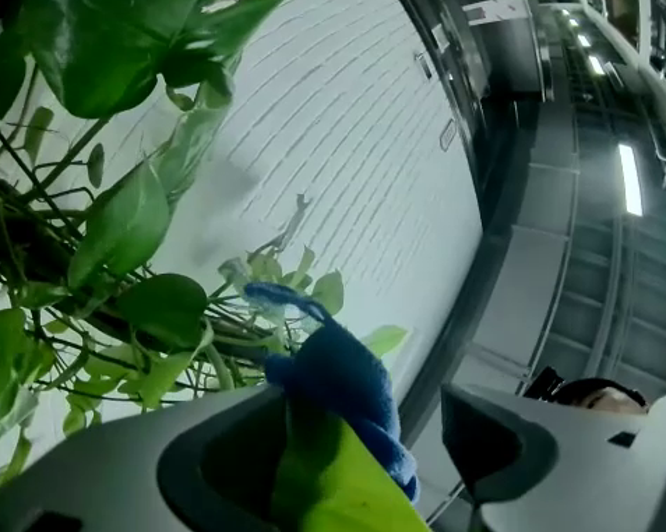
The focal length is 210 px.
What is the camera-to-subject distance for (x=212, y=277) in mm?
651

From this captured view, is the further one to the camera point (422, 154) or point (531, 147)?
point (531, 147)

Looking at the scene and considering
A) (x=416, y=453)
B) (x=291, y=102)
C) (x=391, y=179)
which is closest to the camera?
(x=291, y=102)

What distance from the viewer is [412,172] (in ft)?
3.60

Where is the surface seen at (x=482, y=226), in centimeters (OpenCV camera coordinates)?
(176.3, -50.8, 212.7)

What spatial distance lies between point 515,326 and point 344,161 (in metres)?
1.93

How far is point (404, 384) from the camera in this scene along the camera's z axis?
183.2 cm

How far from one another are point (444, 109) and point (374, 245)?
1101 millimetres

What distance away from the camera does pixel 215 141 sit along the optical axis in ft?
1.81

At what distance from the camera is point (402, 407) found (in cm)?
200.5

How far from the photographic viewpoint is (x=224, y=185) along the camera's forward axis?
23.81 inches

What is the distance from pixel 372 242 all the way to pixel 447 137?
1009mm

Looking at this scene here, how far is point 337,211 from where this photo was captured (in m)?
0.87

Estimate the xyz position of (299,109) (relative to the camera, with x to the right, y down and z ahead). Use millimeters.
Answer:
(-131, -545, 661)

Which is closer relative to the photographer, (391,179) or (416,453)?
(391,179)

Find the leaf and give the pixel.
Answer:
(355, 529)

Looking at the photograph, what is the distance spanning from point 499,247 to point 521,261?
541mm

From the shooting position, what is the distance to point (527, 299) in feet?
4.66
